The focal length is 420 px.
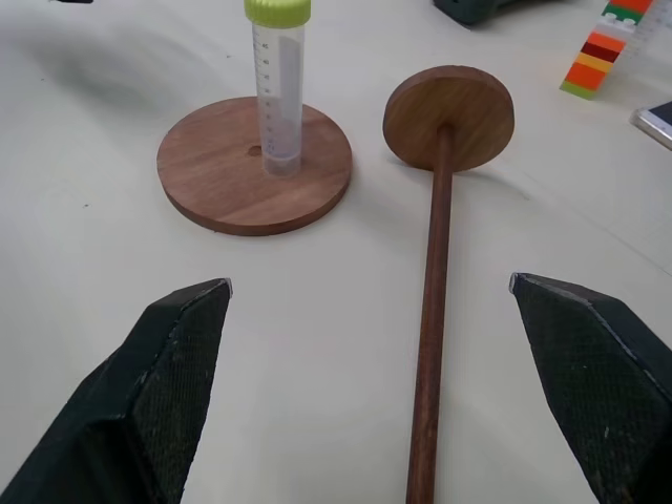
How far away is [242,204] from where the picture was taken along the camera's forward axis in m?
0.28

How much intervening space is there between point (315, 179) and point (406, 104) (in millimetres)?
79

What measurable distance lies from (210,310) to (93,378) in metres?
0.03

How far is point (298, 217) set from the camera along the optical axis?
273 mm

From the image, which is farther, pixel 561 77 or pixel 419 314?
pixel 561 77

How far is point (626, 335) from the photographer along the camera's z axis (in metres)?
0.07

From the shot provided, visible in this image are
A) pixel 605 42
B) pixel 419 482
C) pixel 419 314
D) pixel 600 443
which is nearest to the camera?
pixel 600 443

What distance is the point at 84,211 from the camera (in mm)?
271

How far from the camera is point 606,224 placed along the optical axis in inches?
12.10

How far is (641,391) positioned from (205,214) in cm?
24.6

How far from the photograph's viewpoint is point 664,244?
0.990 feet

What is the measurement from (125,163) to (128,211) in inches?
1.90

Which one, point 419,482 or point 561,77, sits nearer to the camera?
point 419,482

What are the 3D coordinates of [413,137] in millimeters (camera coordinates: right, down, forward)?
(59, -82, 296)

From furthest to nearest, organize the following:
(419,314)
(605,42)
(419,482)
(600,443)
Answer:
1. (605,42)
2. (419,314)
3. (419,482)
4. (600,443)

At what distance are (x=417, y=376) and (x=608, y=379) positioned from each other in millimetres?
148

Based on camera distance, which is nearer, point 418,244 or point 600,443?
point 600,443

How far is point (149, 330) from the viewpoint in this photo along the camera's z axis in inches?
2.72

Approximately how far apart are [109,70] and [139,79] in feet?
0.10

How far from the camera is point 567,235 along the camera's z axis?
29.6cm

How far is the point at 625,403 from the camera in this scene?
64 millimetres

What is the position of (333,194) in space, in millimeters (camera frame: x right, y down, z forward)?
(2, -39, 287)

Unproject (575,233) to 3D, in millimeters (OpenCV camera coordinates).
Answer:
(178, -13, 298)
